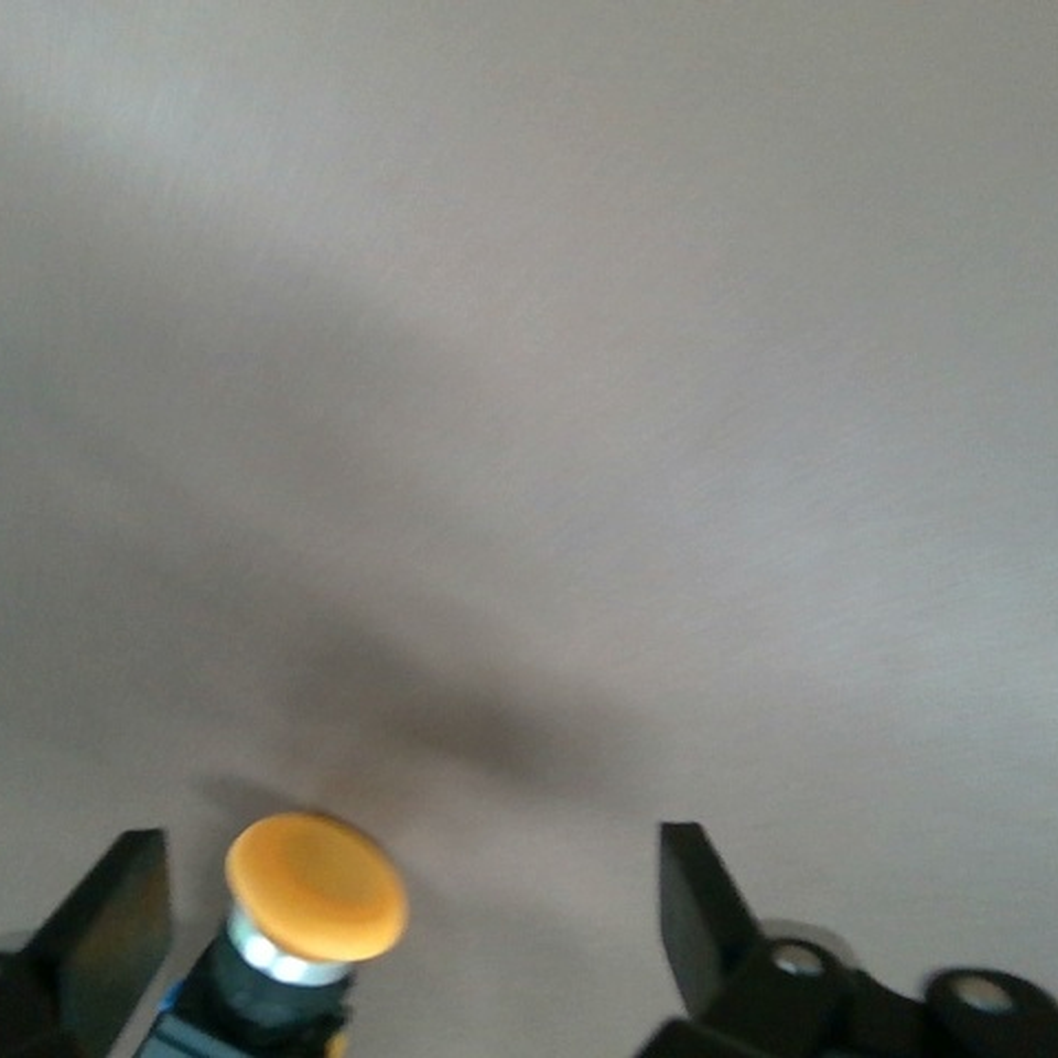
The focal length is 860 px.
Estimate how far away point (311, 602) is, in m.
0.195
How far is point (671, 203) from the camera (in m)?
0.183
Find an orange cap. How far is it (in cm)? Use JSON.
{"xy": [316, 882], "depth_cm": 17.8}
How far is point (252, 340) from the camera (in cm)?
19.0
